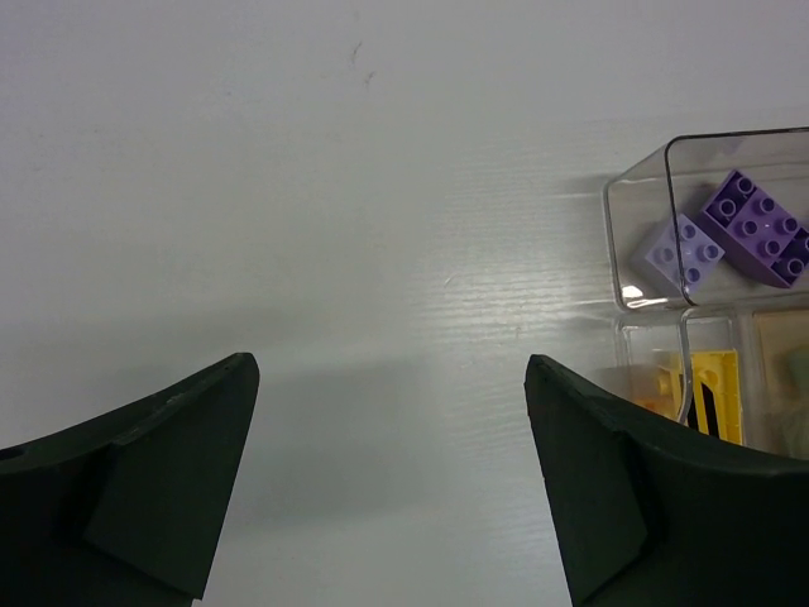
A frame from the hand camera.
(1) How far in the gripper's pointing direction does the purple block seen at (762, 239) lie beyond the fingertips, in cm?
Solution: 11.1
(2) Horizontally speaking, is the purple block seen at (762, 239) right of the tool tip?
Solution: yep
